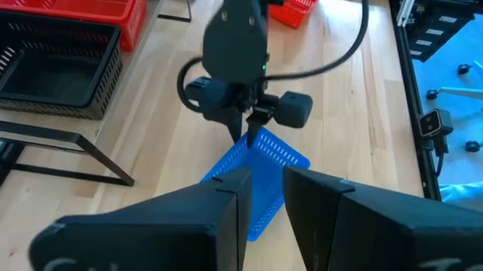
<question>My hand camera: how far up or down to the black basket at (61, 59) from my aim? (Unit: cm) Reply in plain English.</question>
<answer>In tool coordinates, the vertical delta from the gripper's pointing axis to the black basket at (61, 59) is 5 centimetres up.</answer>
<question>For alignment with the blue basket at (270, 154), would you move the gripper left or right? Reply in plain English.</question>
<answer>From the hand's current position, the blue basket at (270, 154) is to the right.</answer>
<question>Which way should the end effector shift to line up with the black basket at (61, 59), left or right? Reply in plain English.</question>
<answer>To grasp the black basket at (61, 59), the jaws have to slide left.</answer>
<question>In the approach direction, what's the distance between the fingertips and the black basket at (61, 59)? (Unit: cm) Reply in plain English.</question>
<answer>Along where the gripper points, the separation between its tips and the black basket at (61, 59) is 24 centimetres.</answer>
